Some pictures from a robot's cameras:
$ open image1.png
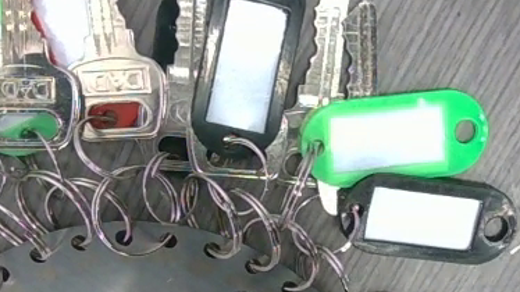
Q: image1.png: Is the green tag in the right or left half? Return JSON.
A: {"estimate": "right"}
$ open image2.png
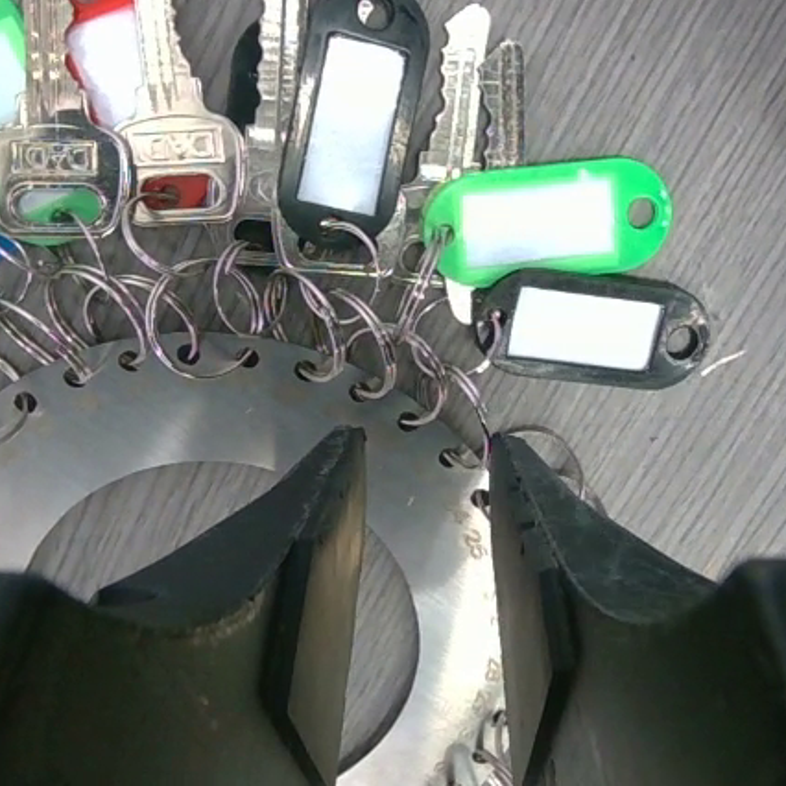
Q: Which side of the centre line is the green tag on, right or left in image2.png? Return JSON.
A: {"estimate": "right"}
